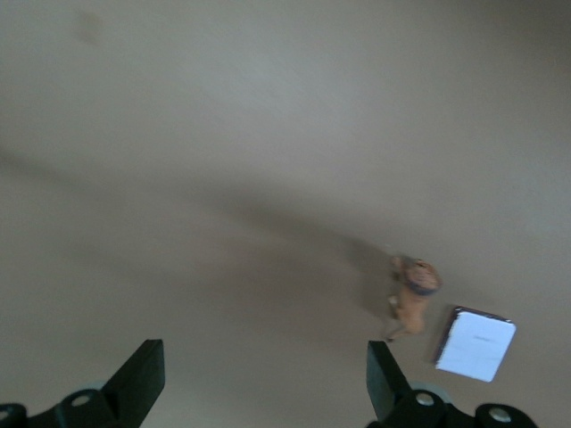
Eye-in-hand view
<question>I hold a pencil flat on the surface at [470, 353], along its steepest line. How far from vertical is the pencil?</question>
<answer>About 87°.</answer>
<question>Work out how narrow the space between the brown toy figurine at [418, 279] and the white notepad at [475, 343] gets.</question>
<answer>About 5 cm.</answer>
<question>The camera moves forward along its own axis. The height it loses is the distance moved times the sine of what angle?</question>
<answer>About 77°.</answer>
